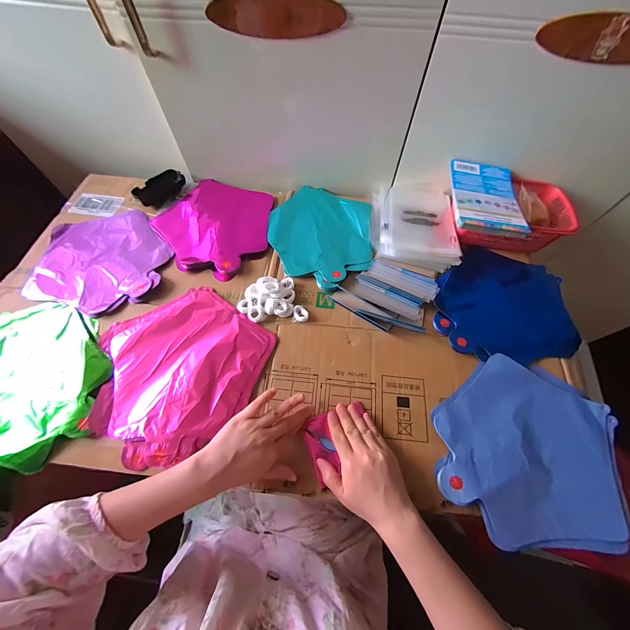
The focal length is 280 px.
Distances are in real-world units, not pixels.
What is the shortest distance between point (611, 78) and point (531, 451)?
2.097 ft

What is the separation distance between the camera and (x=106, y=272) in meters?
0.512

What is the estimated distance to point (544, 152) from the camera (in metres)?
0.595

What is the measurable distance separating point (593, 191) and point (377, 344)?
60.3 centimetres

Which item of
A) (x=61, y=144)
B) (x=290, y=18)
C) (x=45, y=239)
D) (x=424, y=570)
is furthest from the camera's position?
(x=61, y=144)

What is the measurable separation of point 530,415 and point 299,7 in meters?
0.674

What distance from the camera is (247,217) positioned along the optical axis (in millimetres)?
579

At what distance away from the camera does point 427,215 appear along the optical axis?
0.568m

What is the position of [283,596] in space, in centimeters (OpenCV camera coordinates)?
(-3.7, 33.0, 32.5)

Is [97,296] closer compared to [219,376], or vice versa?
[219,376]

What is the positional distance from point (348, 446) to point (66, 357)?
482 mm

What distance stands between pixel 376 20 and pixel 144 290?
2.071 ft

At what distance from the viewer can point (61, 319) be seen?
47.1 cm

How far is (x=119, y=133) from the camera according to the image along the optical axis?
3.352 feet

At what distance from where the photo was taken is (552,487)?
37.3cm

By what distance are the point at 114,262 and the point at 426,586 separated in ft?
2.207

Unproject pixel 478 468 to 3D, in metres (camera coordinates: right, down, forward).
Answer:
(0.218, 0.206, 0.370)

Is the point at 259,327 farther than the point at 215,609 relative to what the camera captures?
Yes

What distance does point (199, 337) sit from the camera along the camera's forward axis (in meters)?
0.455

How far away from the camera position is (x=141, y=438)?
387 mm

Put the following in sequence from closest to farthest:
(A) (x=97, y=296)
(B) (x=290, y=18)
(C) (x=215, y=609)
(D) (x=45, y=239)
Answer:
1. (C) (x=215, y=609)
2. (B) (x=290, y=18)
3. (A) (x=97, y=296)
4. (D) (x=45, y=239)

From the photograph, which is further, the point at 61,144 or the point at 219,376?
the point at 61,144

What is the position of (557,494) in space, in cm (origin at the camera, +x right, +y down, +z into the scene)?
(32.4, 24.0, 36.9)
